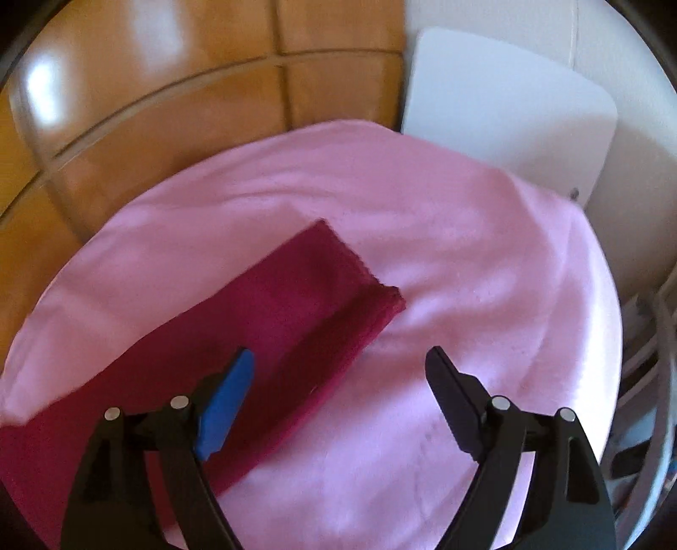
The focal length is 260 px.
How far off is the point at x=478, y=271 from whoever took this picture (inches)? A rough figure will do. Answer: 9
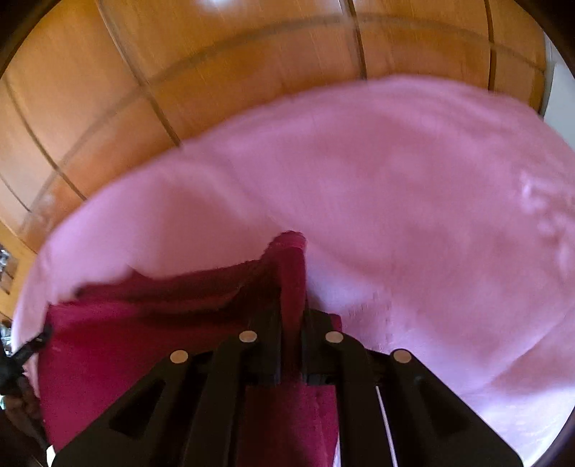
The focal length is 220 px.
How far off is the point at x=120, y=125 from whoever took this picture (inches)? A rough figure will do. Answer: 13
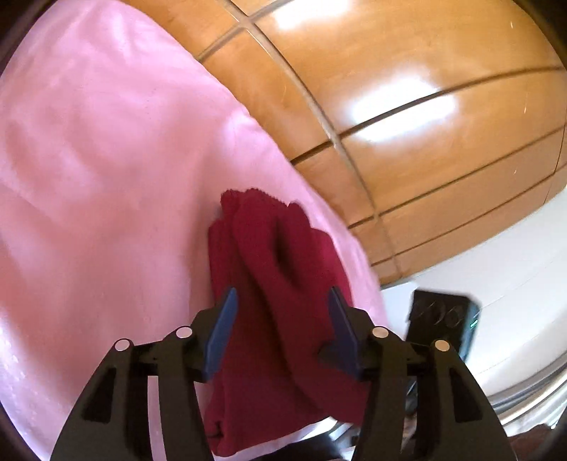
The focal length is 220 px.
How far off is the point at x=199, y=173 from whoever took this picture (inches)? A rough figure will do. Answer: 9
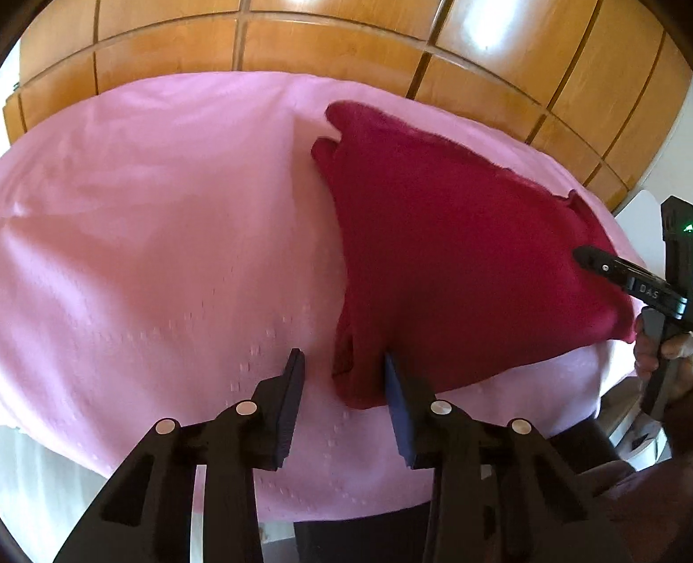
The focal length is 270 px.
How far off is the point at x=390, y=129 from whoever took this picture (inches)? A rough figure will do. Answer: 8
